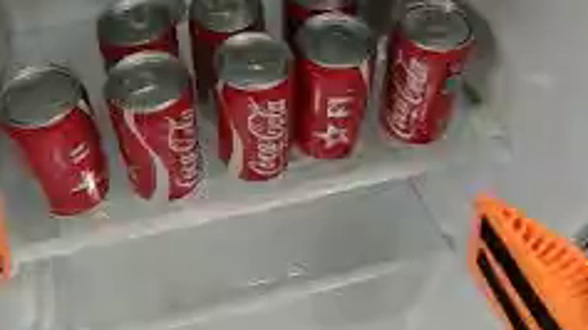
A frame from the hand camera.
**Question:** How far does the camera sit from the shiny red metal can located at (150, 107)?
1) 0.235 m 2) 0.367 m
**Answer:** 2

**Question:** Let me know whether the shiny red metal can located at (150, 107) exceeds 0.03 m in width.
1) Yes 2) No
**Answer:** 1

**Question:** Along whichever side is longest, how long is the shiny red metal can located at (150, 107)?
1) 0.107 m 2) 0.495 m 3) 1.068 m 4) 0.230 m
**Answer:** 1

